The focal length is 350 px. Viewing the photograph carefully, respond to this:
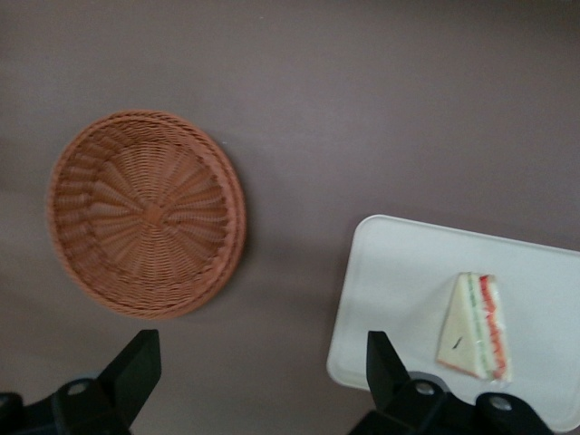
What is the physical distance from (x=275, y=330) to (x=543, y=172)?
44.5 centimetres

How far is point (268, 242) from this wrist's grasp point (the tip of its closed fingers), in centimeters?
36.6

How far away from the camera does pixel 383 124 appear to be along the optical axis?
49.5 cm

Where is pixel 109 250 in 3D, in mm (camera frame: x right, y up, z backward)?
(-285, -44, -544)

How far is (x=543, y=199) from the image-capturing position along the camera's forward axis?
1.590 ft

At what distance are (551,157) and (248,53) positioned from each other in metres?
0.445

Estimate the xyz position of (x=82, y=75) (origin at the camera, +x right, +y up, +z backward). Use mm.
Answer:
(-319, 222, -530)

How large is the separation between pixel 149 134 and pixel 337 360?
0.435m

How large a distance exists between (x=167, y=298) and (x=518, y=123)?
0.554m

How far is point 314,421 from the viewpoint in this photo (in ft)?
1.815

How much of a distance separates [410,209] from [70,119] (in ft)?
1.749

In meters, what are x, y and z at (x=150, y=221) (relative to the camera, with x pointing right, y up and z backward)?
(-0.214, 0.001, -0.530)

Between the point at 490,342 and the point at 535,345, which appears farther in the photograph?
the point at 535,345

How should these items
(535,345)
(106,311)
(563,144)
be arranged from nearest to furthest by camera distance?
(563,144)
(535,345)
(106,311)

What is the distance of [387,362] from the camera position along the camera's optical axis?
0.119 metres

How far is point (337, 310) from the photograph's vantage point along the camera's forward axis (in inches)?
20.88

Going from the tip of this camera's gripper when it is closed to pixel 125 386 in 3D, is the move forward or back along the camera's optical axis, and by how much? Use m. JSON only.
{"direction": "back", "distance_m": 0.047}

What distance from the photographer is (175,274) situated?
21.07 inches

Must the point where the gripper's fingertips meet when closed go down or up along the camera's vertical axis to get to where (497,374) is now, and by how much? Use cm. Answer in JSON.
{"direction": "down", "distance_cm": 12.9}

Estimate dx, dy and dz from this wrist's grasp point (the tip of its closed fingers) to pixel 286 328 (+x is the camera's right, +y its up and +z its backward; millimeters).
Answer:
(3, -111, -377)

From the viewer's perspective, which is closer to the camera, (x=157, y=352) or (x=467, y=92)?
(x=157, y=352)

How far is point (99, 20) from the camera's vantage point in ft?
1.699

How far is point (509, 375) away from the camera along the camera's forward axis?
0.414m

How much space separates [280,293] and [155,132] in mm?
296

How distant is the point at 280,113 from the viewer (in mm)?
507

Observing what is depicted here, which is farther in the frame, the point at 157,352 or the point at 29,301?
the point at 29,301

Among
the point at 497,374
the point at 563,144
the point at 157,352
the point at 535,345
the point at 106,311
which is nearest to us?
the point at 157,352
